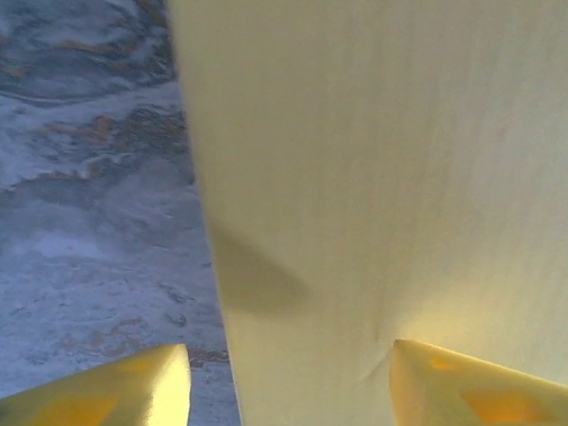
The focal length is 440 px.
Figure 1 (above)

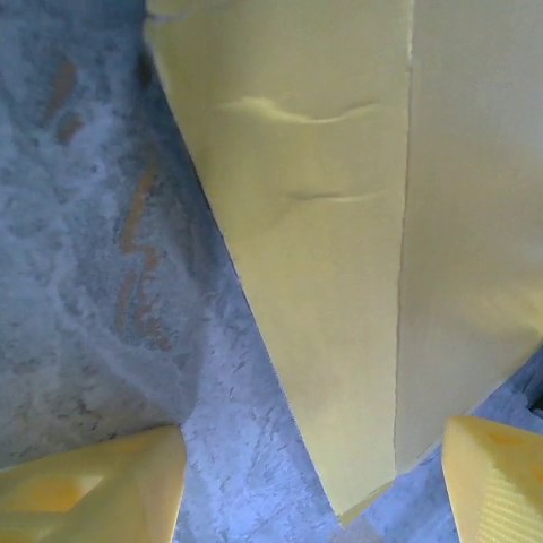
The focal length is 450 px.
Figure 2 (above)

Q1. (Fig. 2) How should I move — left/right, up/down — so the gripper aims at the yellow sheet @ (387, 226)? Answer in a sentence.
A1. Move 1.6 cm to the right and 4.0 cm up.

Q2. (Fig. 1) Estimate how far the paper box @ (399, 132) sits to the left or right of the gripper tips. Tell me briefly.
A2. Estimate: 2.3 cm to the right.

